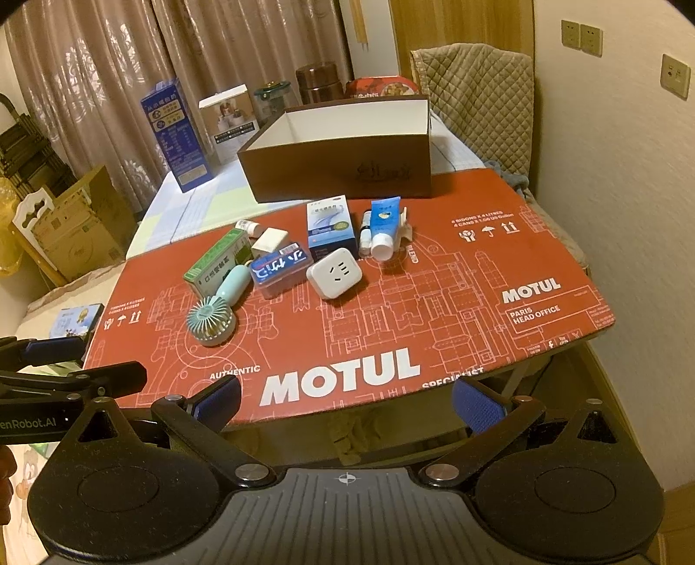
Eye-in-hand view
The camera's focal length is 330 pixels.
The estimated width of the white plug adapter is 63 millimeters.
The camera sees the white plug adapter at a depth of 400 millimeters.
